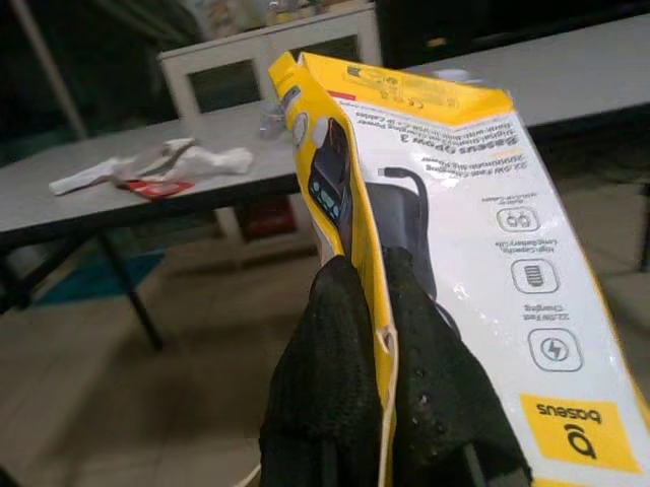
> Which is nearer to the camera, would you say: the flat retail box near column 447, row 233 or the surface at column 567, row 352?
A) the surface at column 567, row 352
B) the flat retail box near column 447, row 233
A) the surface at column 567, row 352
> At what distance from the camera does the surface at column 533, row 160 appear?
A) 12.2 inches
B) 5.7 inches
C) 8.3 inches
B) 5.7 inches
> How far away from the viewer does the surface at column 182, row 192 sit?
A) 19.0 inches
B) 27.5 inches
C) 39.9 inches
A) 19.0 inches
